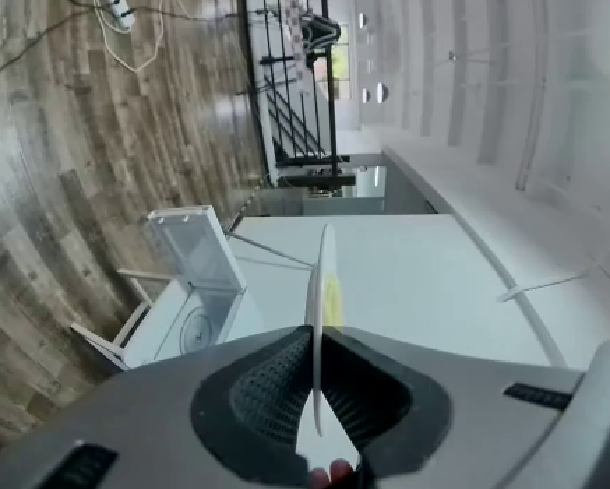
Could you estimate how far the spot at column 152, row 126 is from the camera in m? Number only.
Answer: 0.95
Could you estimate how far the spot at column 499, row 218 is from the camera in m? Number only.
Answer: 1.55
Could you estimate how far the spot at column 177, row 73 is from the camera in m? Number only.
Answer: 1.02
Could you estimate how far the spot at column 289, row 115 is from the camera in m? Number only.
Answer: 2.85
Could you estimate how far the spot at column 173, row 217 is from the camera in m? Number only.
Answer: 0.57
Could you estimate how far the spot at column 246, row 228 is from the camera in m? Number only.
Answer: 1.78
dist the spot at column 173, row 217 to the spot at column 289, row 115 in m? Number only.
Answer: 2.96
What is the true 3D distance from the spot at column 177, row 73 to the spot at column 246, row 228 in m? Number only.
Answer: 1.29
